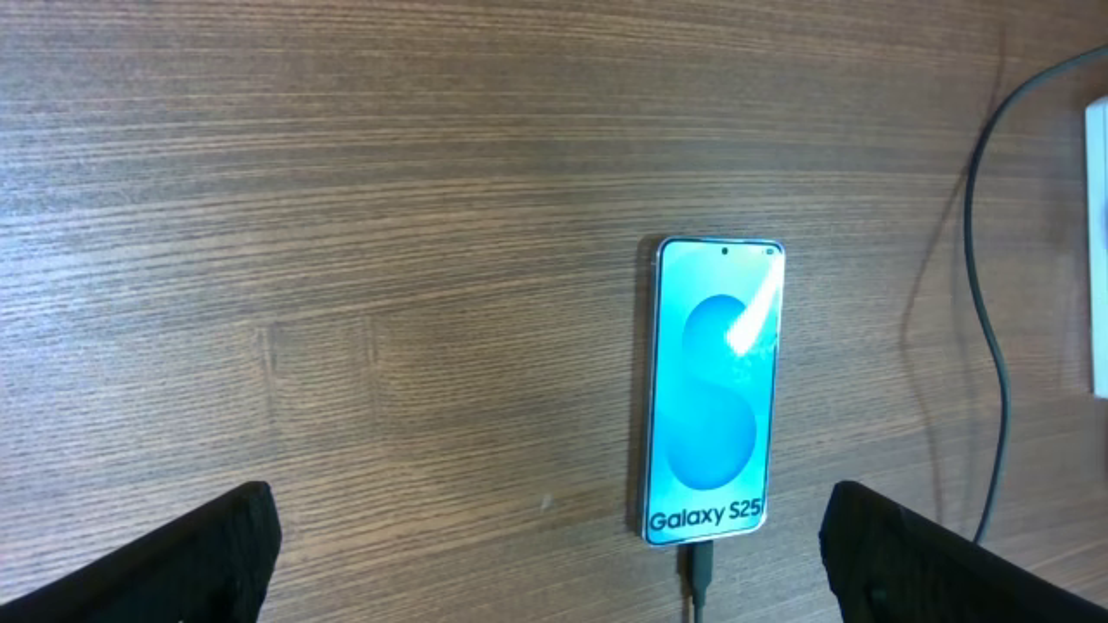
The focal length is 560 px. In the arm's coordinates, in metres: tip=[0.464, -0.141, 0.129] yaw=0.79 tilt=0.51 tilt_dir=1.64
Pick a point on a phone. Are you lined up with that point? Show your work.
Phone: pixel (717, 276)
Spot straight below the gripper: (431, 369)
Gap right in the picture ≈ 0.129 m
Gap up in the picture ≈ 0.038 m
Picture right, in the arm's axes = (cos(yaw), sin(yaw)) = (cos(0.79), sin(0.79)) = (0.704, 0.710)
Picture up, in the arm's axes = (-sin(yaw), cos(yaw)) = (-0.710, 0.704)
Move = gap right × picture right + gap up × picture up = 0.129 × (0.704, 0.710) + 0.038 × (-0.710, 0.704) = (0.064, 0.118) m
Goal = tip + move = (0.464, -0.141) + (0.064, 0.118) = (0.528, -0.023) m
Distance to move = √(0.064² + 0.118²) = 0.134 m
Lined up (within 0.02 m)? 0.134 ≥ 0.02, so no
